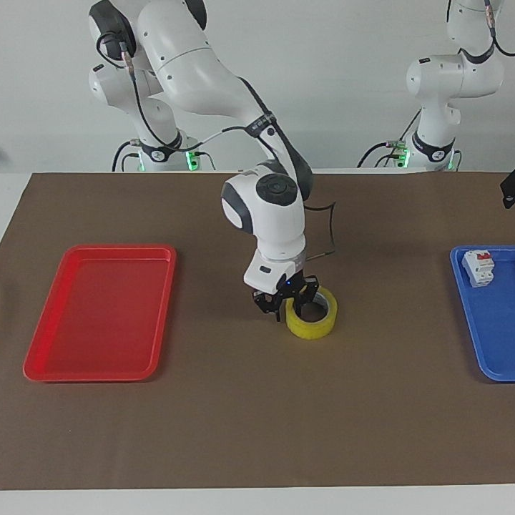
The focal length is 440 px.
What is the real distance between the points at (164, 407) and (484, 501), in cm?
61.3
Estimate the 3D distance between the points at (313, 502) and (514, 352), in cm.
51.5
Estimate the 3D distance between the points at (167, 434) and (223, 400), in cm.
11.8
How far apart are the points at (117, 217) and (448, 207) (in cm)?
86.8
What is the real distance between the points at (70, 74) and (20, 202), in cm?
71.9
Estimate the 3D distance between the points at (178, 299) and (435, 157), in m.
0.851
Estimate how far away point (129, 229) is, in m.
1.115
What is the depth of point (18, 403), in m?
0.857
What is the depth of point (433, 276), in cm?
104.9
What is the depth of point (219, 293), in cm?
101.3
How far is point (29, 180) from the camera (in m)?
1.209
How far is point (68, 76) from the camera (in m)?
1.642
